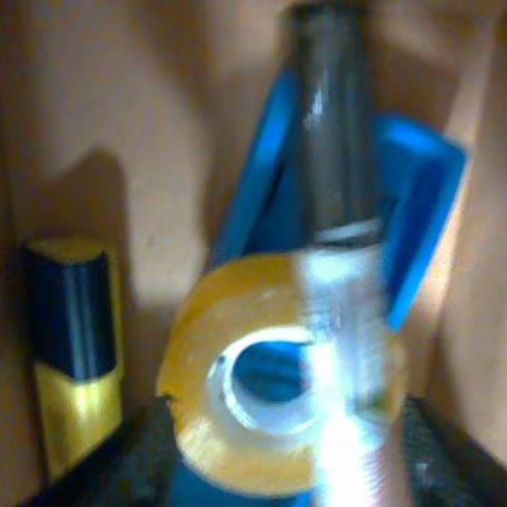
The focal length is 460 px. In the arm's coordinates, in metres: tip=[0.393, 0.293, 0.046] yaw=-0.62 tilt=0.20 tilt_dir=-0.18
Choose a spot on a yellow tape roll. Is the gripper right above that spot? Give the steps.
Yellow tape roll: at (241, 310)
Spot straight below the gripper: (276, 367)
Error right in the image: about -0.009 m
Error up in the image: about 0.021 m
Image right, in the arm's axes = (cos(yaw), sin(yaw)) = (cos(-0.62), sin(-0.62)) = (0.814, -0.581)
Image up, in the arm's axes = (-sin(yaw), cos(yaw)) = (0.581, 0.814)
Move = error right * image right + error up * image up = -0.009 * (0.814, -0.581) + 0.021 * (0.581, 0.814) = (0.005, 0.022) m
New position = tip + move = (0.393, 0.293) + (0.005, 0.022) = (0.398, 0.315) m
Length of the move = sqrt(0.005^2 + 0.022^2) = 0.023 m
Lined up (within 0.02 m)? 0.023 >= 0.02, so no
